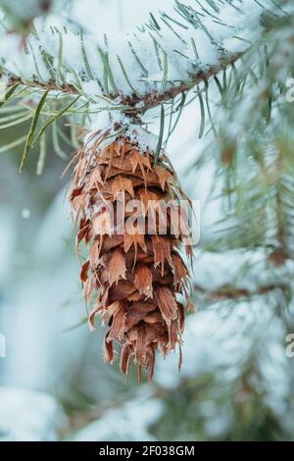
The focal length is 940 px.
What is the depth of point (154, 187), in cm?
28.1
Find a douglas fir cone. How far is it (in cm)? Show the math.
Location: (131, 246)
Endpoints: (118, 134), (151, 378)
Apparent size = √((151 - 118)² + (378 - 134)²) = 246 px
True size ≈ 7.3 cm
Distance from the camera = focal length · true size / apparent size = 940 · 7.3 / 246 = 27.9 cm
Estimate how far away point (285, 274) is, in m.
0.403
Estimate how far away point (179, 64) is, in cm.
27.5
